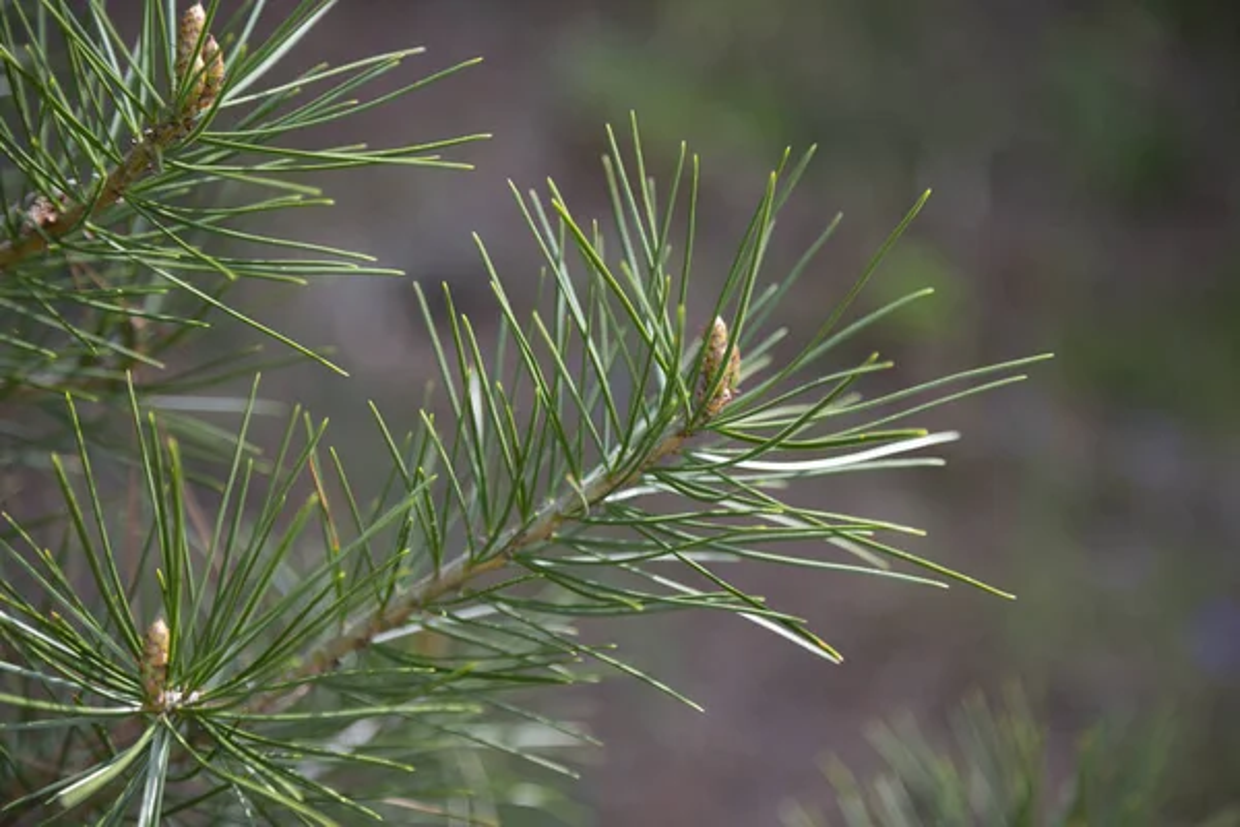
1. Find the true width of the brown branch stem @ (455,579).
5mm
